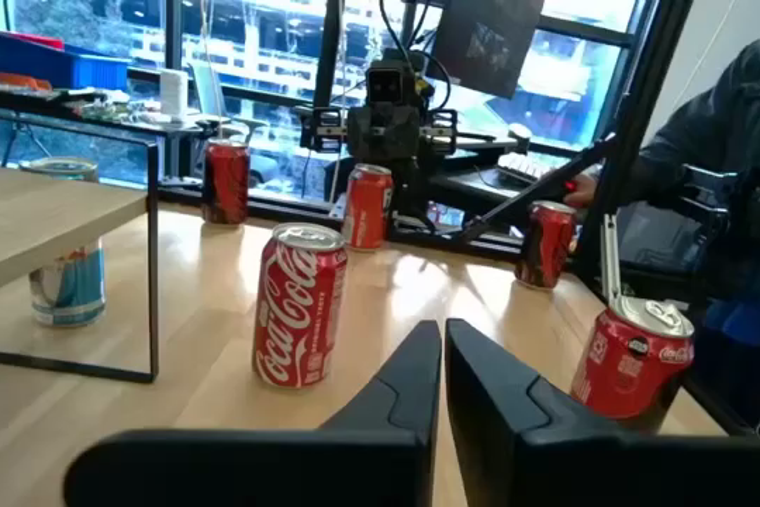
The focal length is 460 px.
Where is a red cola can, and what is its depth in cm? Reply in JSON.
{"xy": [227, 164], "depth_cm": 64.4}
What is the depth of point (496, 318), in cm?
56.0
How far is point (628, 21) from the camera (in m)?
3.106
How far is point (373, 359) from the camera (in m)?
0.431
